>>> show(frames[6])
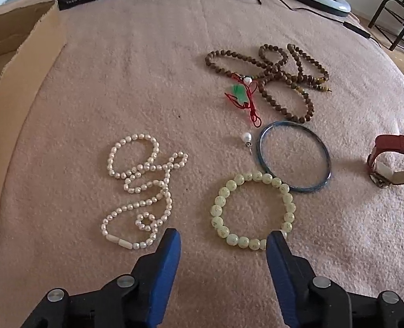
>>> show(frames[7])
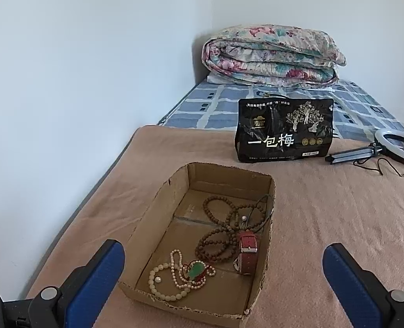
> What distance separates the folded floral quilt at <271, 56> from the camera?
Approx. 108.4 centimetres.
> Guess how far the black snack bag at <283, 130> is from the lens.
Approx. 52.1 centimetres.
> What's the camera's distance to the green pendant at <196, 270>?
Approx. 30.3 centimetres.
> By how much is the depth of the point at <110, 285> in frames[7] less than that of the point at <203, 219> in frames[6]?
6.6 centimetres.
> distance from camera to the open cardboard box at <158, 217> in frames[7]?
Approx. 36.7 centimetres.
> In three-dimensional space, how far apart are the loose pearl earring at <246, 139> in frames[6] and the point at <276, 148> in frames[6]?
Approx. 2.8 centimetres.
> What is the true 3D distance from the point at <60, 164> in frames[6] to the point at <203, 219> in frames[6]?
Approx. 11.8 centimetres.
